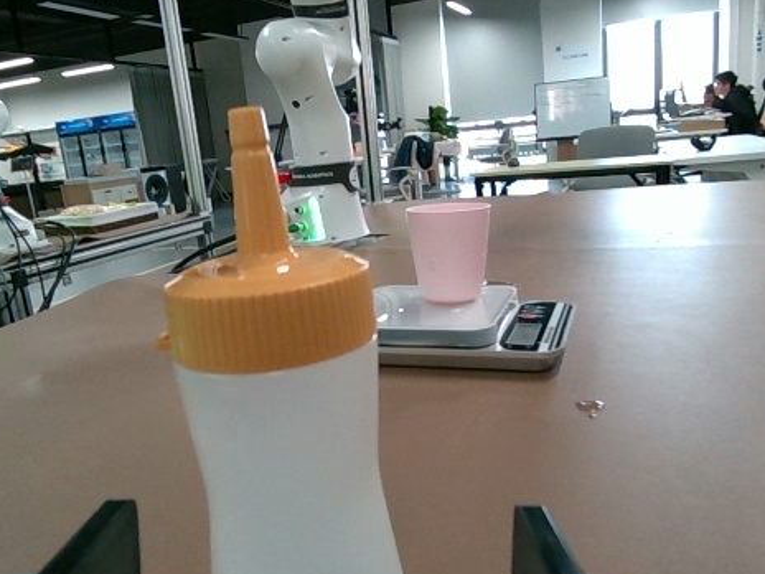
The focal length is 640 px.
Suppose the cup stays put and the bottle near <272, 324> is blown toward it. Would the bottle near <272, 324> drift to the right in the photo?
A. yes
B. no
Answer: A
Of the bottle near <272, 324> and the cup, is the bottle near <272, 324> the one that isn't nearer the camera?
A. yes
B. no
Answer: B
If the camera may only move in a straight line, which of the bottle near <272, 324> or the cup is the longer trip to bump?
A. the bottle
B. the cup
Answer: B
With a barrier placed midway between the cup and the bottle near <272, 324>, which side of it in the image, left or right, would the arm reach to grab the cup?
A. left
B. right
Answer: B
